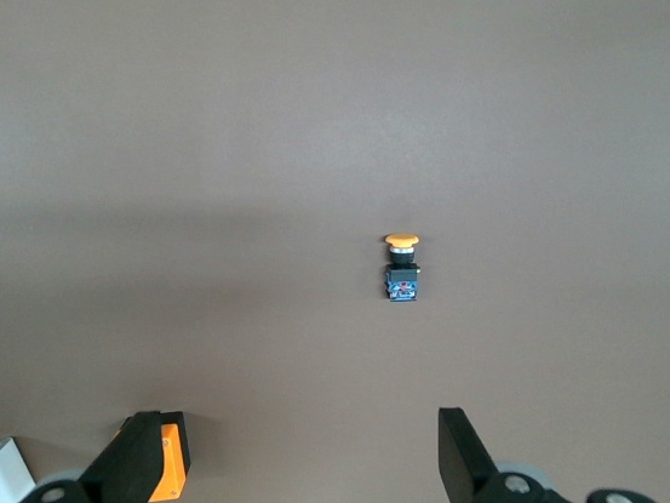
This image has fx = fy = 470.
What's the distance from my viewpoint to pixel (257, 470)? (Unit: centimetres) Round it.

Close to 61 centimetres.

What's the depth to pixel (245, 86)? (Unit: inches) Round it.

I'd say 21 inches.

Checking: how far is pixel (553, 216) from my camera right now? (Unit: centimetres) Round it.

Around 58 centimetres.

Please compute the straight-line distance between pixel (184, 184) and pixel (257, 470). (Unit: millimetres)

I'd say 377 millimetres.

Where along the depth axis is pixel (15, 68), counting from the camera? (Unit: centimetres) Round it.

The depth is 51 centimetres.

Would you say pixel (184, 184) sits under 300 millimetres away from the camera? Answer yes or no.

No.

